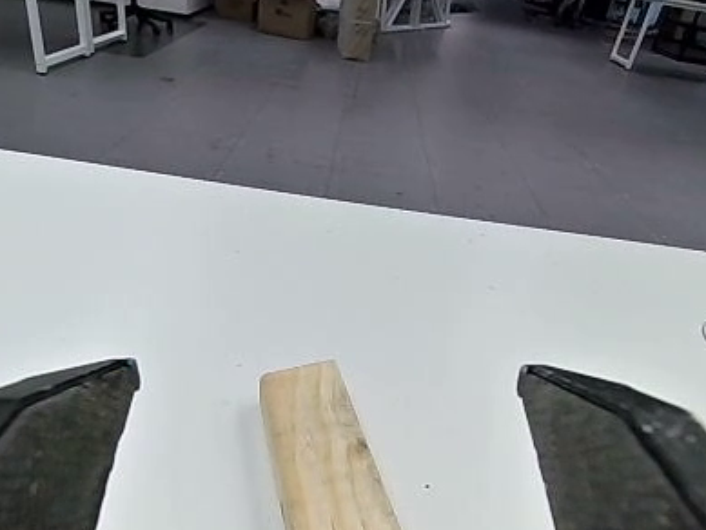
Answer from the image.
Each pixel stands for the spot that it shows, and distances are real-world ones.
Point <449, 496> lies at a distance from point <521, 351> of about 11.9 centimetres.
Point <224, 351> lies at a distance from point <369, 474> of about 11.3 centimetres.
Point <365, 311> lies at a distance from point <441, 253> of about 10.2 centimetres.
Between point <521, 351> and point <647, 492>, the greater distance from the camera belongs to point <521, 351>.
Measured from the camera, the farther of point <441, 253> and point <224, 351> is point <441, 253>.
